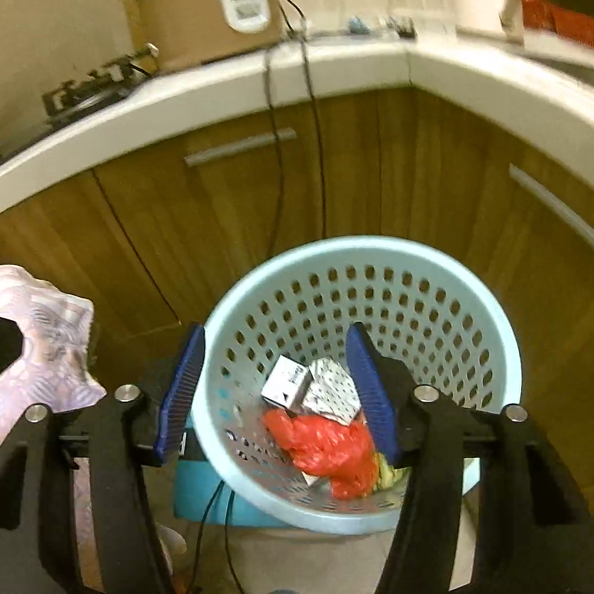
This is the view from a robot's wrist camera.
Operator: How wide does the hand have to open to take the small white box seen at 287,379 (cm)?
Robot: Maybe 4.7 centimeters.
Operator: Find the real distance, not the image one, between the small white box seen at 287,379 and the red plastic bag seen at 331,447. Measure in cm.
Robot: Straight line: 9.4 centimeters.
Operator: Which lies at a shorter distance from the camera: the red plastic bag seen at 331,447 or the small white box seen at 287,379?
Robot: That would be the red plastic bag.
